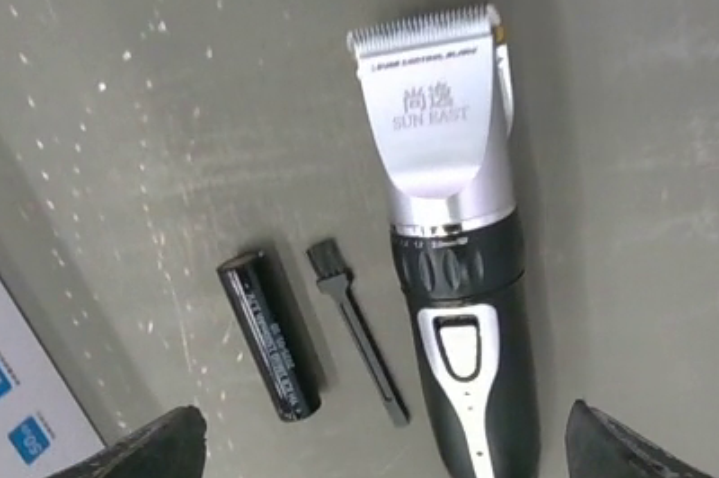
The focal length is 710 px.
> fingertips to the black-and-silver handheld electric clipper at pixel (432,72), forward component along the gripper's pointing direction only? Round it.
Approx. 0.10 m.
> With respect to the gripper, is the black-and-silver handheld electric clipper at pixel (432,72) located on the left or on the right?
Right.
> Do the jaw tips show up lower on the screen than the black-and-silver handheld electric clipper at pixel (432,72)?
Yes.
